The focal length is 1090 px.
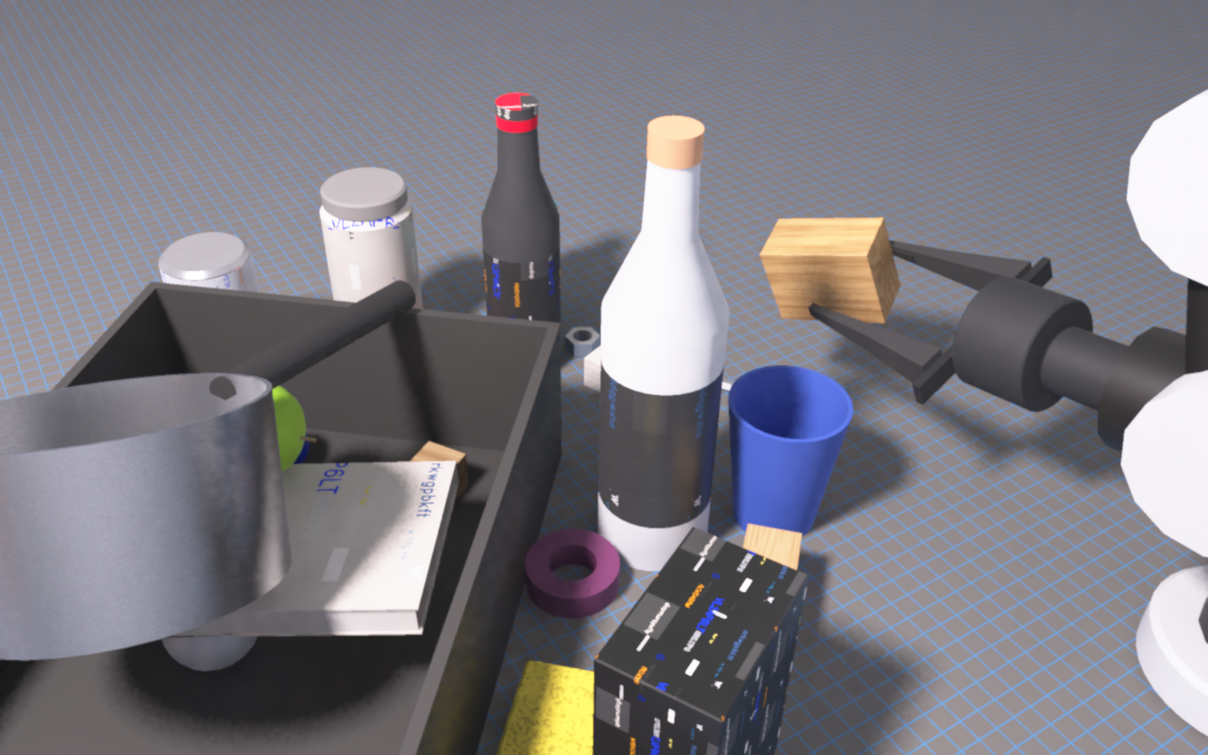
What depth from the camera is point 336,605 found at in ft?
1.938

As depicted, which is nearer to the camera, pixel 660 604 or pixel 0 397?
pixel 660 604

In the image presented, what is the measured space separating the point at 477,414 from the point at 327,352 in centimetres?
15.4

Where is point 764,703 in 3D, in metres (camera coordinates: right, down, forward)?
(0.078, 0.159, 0.533)

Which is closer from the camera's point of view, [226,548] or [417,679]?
[226,548]

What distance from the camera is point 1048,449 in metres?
0.839

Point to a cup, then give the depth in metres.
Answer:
(779, 464), 0.701 metres

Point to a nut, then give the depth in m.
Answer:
(581, 342), 0.920 m

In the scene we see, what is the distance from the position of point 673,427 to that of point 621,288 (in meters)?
0.092

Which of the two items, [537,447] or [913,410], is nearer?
[537,447]

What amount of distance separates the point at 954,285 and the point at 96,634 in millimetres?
799

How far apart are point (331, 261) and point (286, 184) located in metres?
0.357

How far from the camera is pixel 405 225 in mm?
843

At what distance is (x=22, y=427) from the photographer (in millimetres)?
599

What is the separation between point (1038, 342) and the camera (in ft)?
2.116

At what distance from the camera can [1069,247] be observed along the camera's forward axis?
1.086m

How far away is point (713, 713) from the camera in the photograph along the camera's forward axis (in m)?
0.461

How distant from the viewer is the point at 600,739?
515 millimetres

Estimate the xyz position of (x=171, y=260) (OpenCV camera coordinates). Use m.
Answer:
(-0.320, -0.087, 0.808)
